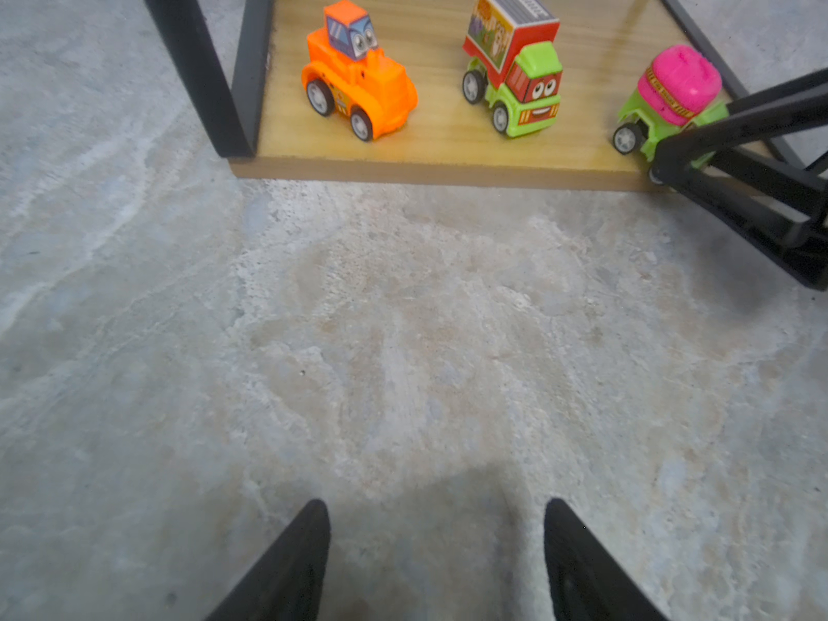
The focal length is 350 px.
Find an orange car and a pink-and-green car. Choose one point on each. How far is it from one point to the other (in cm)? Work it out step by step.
Orange car: at (353, 80), depth ~ 13.7 cm
Pink-and-green car: at (670, 104), depth ~ 15.1 cm
Gap across the image ~ 13.4 cm
Depth gap = 15.1 - 13.7 = 1.4 cm
Total distance = sqrt(gap across the image**2 + depth gap**2) = sqrt(13.4**2 + 1.4**2) = 13.5 cm
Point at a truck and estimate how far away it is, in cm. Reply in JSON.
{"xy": [512, 76], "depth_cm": 15.0}
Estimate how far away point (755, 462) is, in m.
0.129
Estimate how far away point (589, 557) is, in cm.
7.1
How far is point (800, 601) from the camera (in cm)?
11.1
